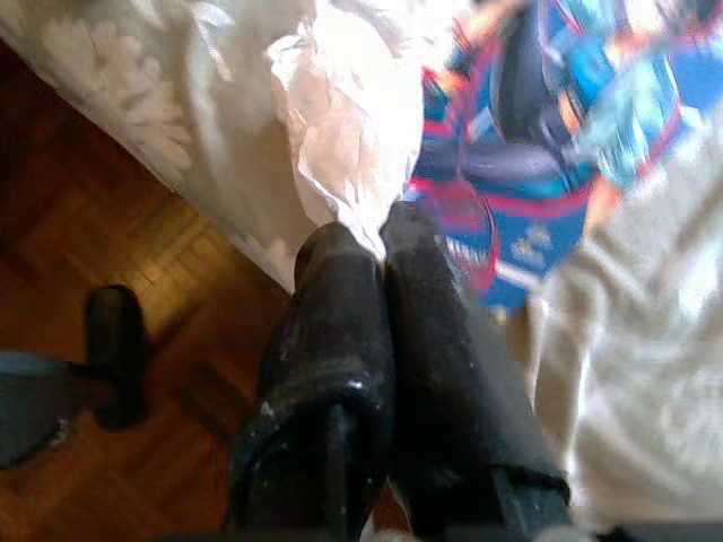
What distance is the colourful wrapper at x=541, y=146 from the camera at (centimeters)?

21.1 cm.

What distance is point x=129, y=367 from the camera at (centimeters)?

63.0 cm.

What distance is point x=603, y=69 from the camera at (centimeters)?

21.1 cm.

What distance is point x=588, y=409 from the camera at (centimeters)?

23.0 cm.

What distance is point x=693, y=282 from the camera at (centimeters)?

22.3 cm.

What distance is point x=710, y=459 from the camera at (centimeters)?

22.8 cm.

